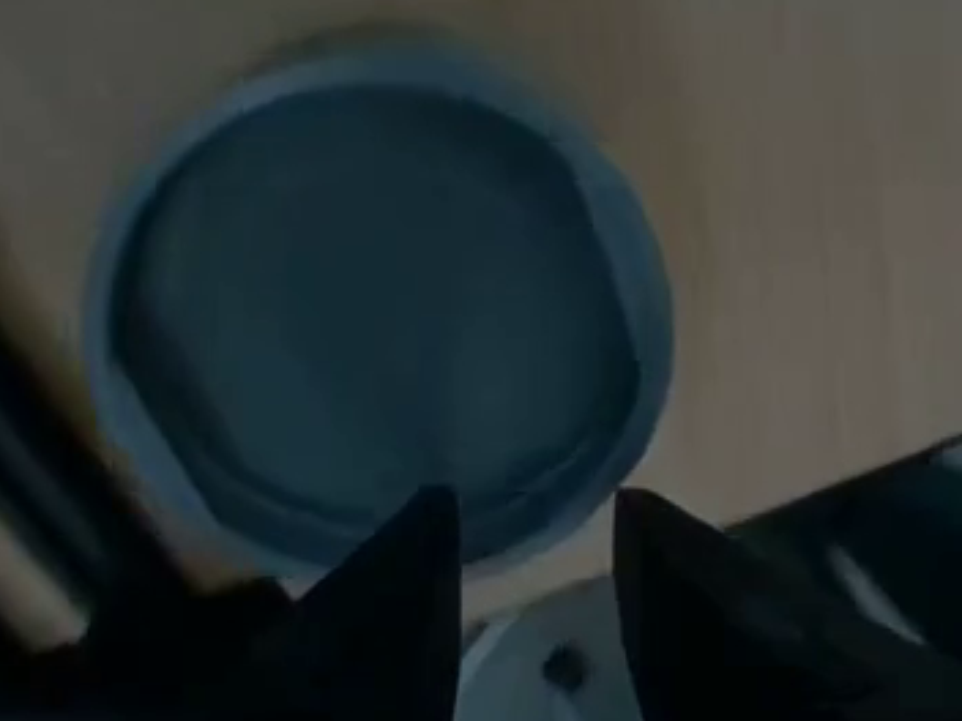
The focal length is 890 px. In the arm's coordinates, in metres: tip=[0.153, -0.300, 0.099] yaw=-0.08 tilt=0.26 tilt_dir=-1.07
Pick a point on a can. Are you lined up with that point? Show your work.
Can: pixel (383, 320)
Going straight down, the gripper lands at: (490, 350)
Gap right in the picture ≈ -0.016 m
Gap up in the picture ≈ 0.005 m
Picture right, in the arm's axes = (cos(yaw), sin(yaw)) = (cos(-0.08), sin(-0.08)) = (0.997, -0.080)
Picture up, in the arm's axes = (-sin(yaw), cos(yaw)) = (0.080, 0.997)
Move = gap right * picture right + gap up * picture up = -0.016 * (0.997, -0.080) + 0.005 * (0.080, 0.997) = (-0.016, 0.006) m
Goal = tip + move = (0.153, -0.300) + (-0.016, 0.006) = (0.137, -0.294) m
Length of the move = sqrt((-0.016)^2 + 0.006^2) = 0.017 m
Lined up (within 0.02 m)? 0.017 < 0.02, so yes
